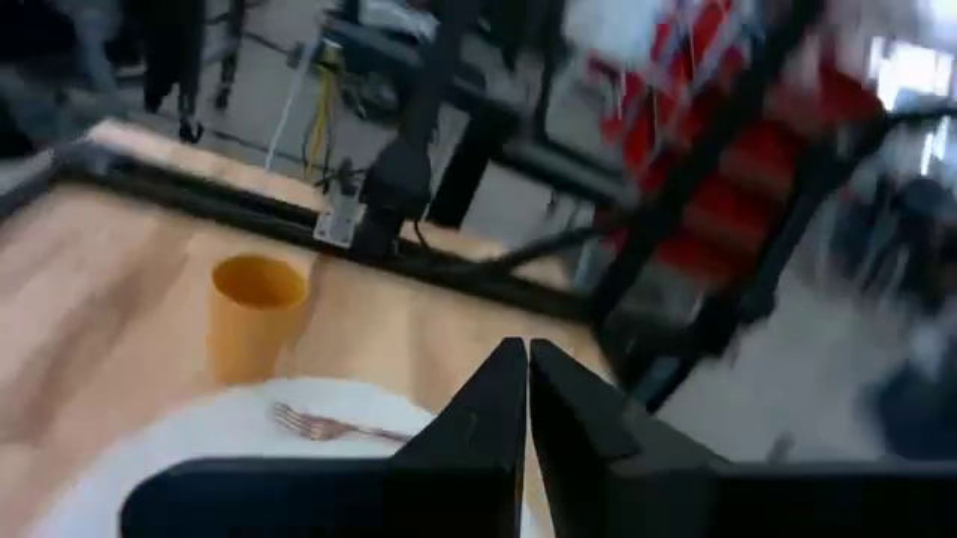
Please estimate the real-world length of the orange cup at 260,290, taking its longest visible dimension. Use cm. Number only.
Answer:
12
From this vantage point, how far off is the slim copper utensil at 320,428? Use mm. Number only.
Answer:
435
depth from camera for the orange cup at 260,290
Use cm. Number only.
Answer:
46
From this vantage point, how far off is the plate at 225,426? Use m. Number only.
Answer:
0.40
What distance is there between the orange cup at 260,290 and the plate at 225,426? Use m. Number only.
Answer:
0.13
